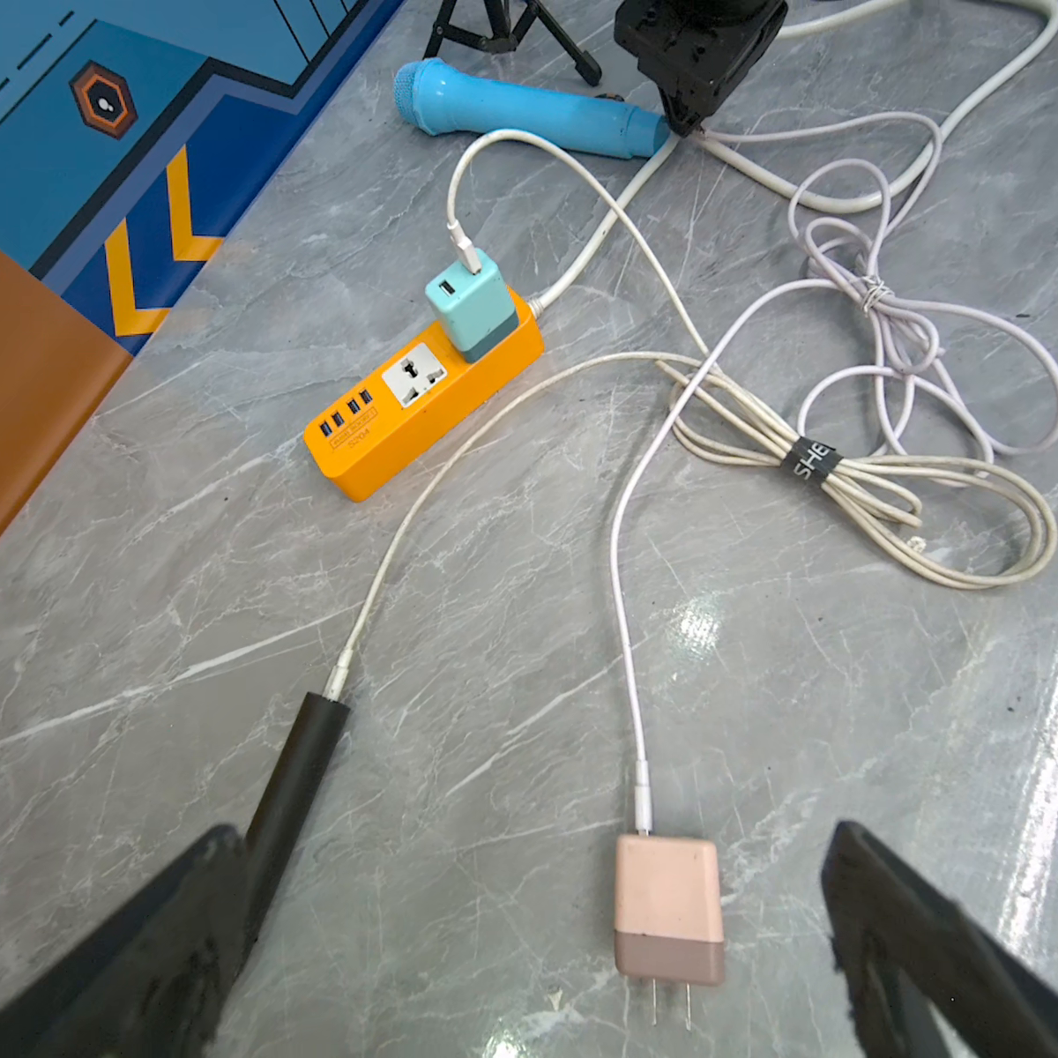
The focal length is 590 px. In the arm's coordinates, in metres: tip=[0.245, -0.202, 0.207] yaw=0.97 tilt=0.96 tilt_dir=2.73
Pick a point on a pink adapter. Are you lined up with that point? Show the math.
Pink adapter: pixel (666, 905)
Going straight down, the gripper lands at: (650, 844)
Gap right in the image ≈ 0.005 m
Gap up in the image ≈ -0.020 m
Image right, in the arm's axes = (cos(yaw), sin(yaw)) = (cos(0.97), sin(0.97)) = (0.565, 0.825)
Image up, in the arm's axes = (-sin(yaw), cos(yaw)) = (-0.825, 0.565)
Move = gap right × image right + gap up × image up = 0.005 × (0.565, 0.825) + (-0.020) × (-0.825, 0.565) = (0.019, -0.007) m
Goal = tip + move = (0.245, -0.202) + (0.019, -0.007) = (0.264, -0.209) m
Length of the move = √(0.019² + (-0.007)²) = 0.02025 m
Lined up (within 0.02 m)? 0.02025 ≥ 0.02, so no
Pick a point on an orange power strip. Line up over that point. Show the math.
Orange power strip: pixel (425, 402)
Going straight down, the gripper lands at: (650, 844)
Gap right in the image ≈ -0.114 m
Gap up in the image ≈ 0.223 m
Image right, in the arm's axes = (cos(yaw), sin(yaw)) = (cos(0.97), sin(0.97)) = (0.565, 0.825)
Image up, in the arm's axes = (-sin(yaw), cos(yaw)) = (-0.825, 0.565)
Move = gap right × image right + gap up × image up = -0.114 × (0.565, 0.825) + 0.223 × (-0.825, 0.565) = (-0.248, 0.032) m
Goal = tip + move = (0.245, -0.202) + (-0.248, 0.032) = (-0.003, -0.170) m
Length of the move = √((-0.248)² + 0.032²) = 0.250 m
Already lined up (within 0.02 m)? 0.250 ≥ 0.02, so no
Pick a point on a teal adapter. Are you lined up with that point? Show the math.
Teal adapter: pixel (472, 307)
Going straight down, the gripper lands at: (650, 844)
Gap right in the image ≈ -0.072 m
Gap up in the image ≈ 0.248 m
Image right, in the arm's axes = (cos(yaw), sin(yaw)) = (cos(0.97), sin(0.97)) = (0.565, 0.825)
Image up, in the arm's axes = (-sin(yaw), cos(yaw)) = (-0.825, 0.565)
Move = gap right × image right + gap up × image up = -0.072 × (0.565, 0.825) + 0.248 × (-0.825, 0.565) = (-0.245, 0.081) m
Goal = tip + move = (0.245, -0.202) + (-0.245, 0.081) = (0.000, -0.121) m
Length of the move = √((-0.245)² + 0.081²) = 0.258 m
Lined up (within 0.02 m)? 0.258 ≥ 0.02, so no
